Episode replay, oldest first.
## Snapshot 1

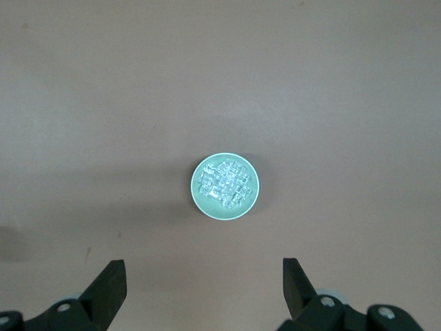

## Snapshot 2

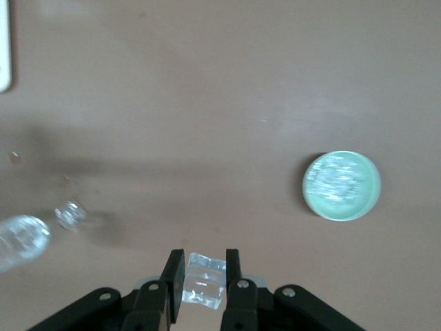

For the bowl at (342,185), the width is fourteen centimetres.
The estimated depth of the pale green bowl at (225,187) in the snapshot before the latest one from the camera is fifty-five centimetres.
